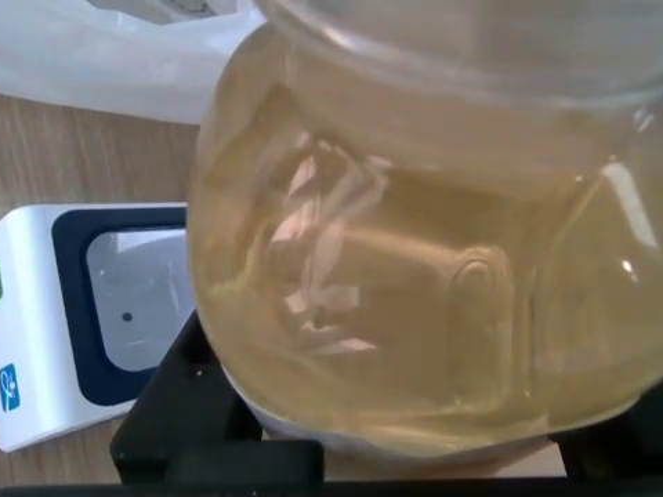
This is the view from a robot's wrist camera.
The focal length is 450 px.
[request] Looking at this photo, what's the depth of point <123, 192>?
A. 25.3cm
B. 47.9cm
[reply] A. 25.3cm
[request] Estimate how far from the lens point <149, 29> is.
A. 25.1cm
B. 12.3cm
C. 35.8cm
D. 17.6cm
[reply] A. 25.1cm
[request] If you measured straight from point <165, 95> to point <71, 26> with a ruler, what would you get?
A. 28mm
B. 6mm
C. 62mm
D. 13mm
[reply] C. 62mm
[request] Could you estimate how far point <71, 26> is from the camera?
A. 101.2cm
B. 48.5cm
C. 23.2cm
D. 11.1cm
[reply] C. 23.2cm
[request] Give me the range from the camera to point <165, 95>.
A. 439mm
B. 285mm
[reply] B. 285mm
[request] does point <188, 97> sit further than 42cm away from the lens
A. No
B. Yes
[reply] A. No
